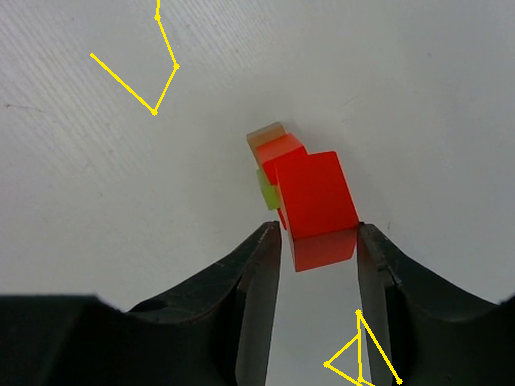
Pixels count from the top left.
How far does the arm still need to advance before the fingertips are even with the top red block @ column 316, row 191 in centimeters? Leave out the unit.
1.3
